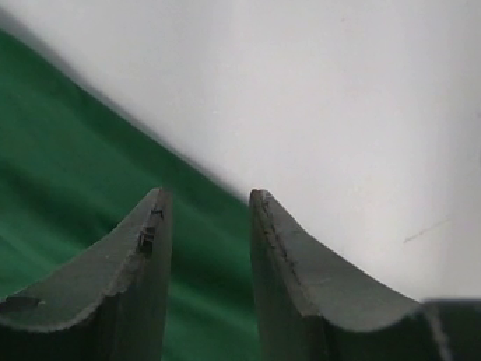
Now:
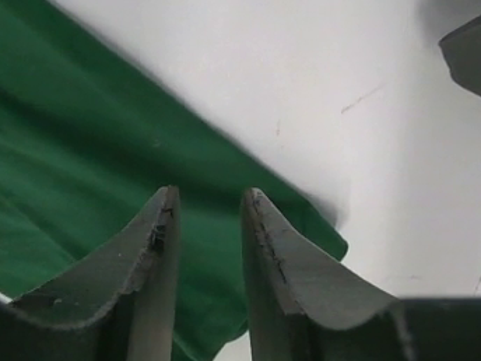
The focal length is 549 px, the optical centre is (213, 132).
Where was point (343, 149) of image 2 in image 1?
[403, 276]
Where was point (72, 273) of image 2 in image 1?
on the gripper
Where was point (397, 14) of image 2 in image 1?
[465, 157]
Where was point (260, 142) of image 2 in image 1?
hidden
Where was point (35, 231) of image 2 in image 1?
hidden
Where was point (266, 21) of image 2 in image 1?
[336, 157]
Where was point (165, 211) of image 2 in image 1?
on the gripper
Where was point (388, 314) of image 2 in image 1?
on the gripper
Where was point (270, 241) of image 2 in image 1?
on the gripper
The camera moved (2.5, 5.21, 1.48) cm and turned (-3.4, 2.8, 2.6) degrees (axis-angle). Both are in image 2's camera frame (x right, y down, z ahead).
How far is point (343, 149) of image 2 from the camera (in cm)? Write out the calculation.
In image 1: (403, 276)
Lens distortion: small
With the camera's turn undone = (403, 276) rotated by (3.4, -2.8, -2.6) degrees = (377, 232)
Shift in y = 232 - 149 = 83 px
Pixels from centre = 232 - 132 = 100 px
Depth = (focal length * move down - pixels from centre * move ahead) / shift = (549 * 5.21 - 100 * 1.48) / 83 = (2860.29 - 148) / 83 = 2712.29 / 83 = 32.7 cm
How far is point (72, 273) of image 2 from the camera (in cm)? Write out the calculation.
In image 1: it moves with the camera, so can't triangulate
Depth: about 8.8 cm
